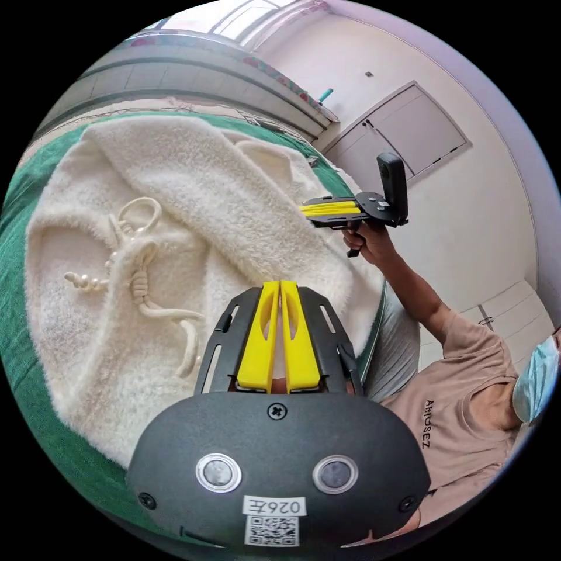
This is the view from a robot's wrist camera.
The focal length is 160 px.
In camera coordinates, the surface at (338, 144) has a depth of six feet.
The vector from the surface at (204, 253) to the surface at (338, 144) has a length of nine feet.
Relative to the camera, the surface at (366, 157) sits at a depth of five feet.
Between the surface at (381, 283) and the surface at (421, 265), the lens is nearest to the surface at (381, 283).
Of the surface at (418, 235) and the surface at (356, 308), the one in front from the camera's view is the surface at (356, 308).
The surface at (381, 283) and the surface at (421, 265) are seven feet apart.
